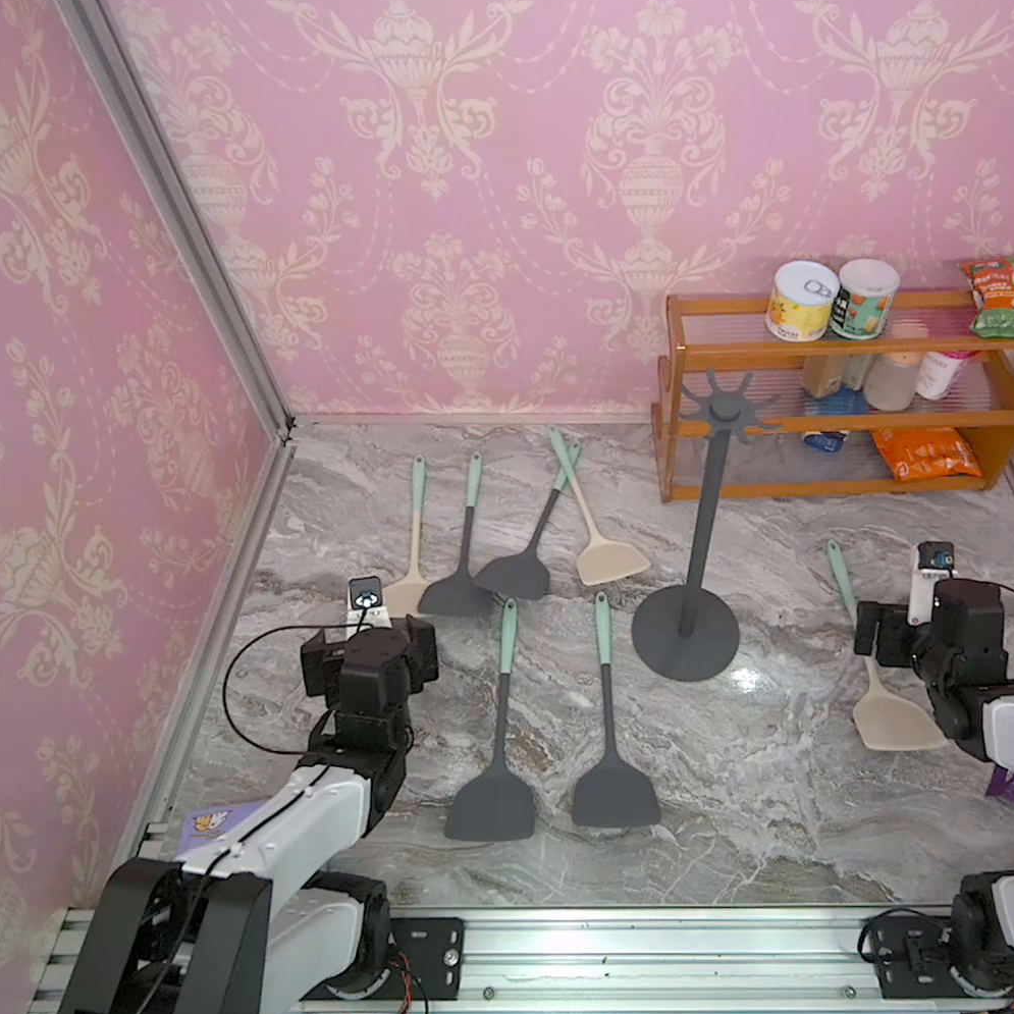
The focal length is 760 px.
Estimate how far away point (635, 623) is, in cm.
98.9
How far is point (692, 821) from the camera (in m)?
0.840
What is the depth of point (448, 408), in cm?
125.4
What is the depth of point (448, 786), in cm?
86.6
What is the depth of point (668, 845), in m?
0.824
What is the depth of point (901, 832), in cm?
83.3
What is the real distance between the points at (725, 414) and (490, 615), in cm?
47.1
